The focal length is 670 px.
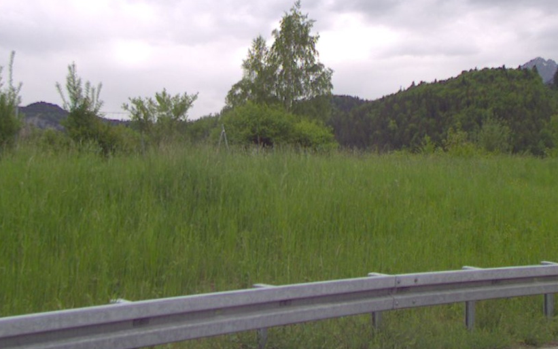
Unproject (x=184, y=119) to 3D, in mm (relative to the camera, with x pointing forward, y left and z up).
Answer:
(18909, 2688, 1490)

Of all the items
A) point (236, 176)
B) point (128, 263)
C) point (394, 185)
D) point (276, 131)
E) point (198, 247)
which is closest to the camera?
point (128, 263)

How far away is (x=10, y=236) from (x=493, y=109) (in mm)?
38893

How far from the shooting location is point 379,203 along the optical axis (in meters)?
11.5

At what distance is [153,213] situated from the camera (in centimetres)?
858

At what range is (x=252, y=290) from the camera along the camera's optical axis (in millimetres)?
7733

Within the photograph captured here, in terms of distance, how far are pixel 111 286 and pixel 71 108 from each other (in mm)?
9762

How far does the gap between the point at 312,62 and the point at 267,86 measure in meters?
3.49

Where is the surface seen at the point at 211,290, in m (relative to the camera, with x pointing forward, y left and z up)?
(7.49, 0.77, -1.24)

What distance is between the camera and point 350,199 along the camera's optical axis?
34.9ft

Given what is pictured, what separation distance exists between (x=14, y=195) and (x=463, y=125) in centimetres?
3763

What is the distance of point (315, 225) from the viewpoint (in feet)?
31.8

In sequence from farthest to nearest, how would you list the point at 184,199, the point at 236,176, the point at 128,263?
the point at 236,176, the point at 184,199, the point at 128,263

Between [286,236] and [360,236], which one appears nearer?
[286,236]

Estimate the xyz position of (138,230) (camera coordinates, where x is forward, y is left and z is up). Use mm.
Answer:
(8298, 1756, -669)

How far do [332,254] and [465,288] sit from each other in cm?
289

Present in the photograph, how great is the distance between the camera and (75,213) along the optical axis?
8.70 metres

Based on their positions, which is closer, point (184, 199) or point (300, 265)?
point (300, 265)

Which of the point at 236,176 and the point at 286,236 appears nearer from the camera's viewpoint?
the point at 286,236

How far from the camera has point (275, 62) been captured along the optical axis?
44.2 meters

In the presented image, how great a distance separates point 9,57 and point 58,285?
872 cm

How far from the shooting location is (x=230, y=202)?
983cm

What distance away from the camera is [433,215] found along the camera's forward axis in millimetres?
11662
